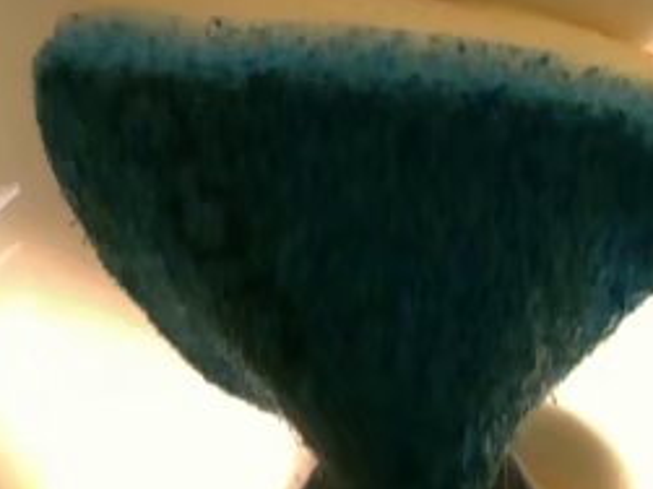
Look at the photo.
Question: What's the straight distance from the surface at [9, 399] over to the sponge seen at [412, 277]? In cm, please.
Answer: roughly 6.2 cm

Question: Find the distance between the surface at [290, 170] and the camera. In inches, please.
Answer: roughly 2.8 in

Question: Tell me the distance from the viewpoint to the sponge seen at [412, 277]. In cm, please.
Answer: roughly 7.2 cm

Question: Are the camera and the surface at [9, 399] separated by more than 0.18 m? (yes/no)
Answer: no

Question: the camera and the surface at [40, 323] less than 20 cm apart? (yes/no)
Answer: yes

